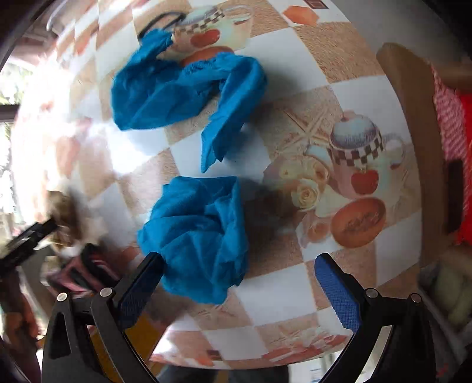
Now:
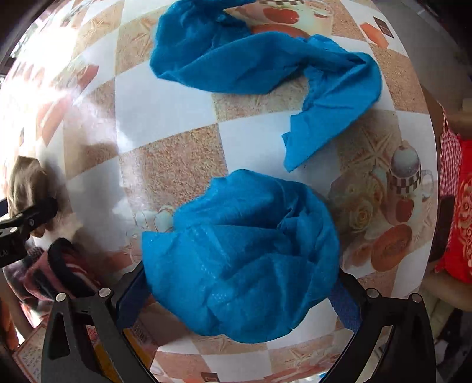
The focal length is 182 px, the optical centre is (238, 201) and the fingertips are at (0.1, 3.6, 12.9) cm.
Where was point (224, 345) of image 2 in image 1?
[215, 320]
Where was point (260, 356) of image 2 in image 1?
[250, 333]
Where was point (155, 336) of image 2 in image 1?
[164, 314]
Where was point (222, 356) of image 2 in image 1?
[217, 331]
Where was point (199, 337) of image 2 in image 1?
[194, 312]
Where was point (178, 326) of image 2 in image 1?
[177, 304]
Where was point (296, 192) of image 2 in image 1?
[222, 184]
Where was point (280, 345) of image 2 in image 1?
[264, 321]
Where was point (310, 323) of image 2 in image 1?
[284, 301]
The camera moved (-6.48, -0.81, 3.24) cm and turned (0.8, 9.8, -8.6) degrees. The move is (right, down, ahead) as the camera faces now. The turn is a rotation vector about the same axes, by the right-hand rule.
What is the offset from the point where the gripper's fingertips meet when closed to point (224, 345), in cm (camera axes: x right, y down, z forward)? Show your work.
Same point in image 1: (215, 320)
Lens distortion: too large to triangulate
Depth ≈ 14.1 cm
Right of the camera ≈ -1.4 cm
Down from the camera ≈ 14.6 cm
Offset = (right, down, depth) - fingertips = (-1.4, 14.6, 14.1) - (0.1, 3.6, 12.9) = (-1.5, 11.0, 1.2) cm
Between the fingers? no
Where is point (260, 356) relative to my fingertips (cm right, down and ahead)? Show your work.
Same point in image 1: (250, 333)
Lens distortion: too large to triangulate
Depth ≈ 14.3 cm
Right of the camera ≈ 2.5 cm
Down from the camera ≈ 16.9 cm
Offset = (right, down, depth) - fingertips = (2.5, 16.9, 14.3) - (0.1, 3.6, 12.9) = (2.4, 13.3, 1.4) cm
Between the fingers? no
